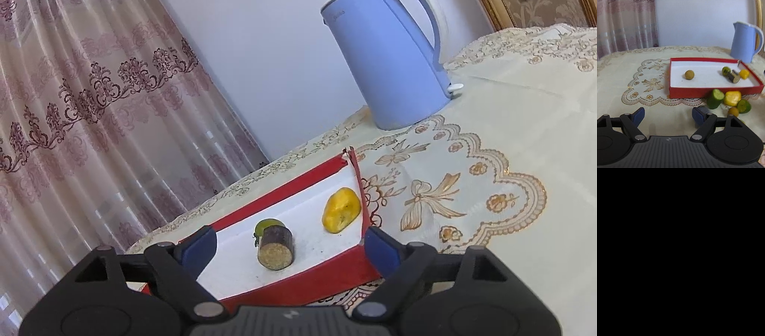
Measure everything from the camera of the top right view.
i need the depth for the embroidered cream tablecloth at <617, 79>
13 in
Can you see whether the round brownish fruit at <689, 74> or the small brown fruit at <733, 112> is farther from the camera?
the round brownish fruit
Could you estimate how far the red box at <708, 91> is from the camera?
8 in
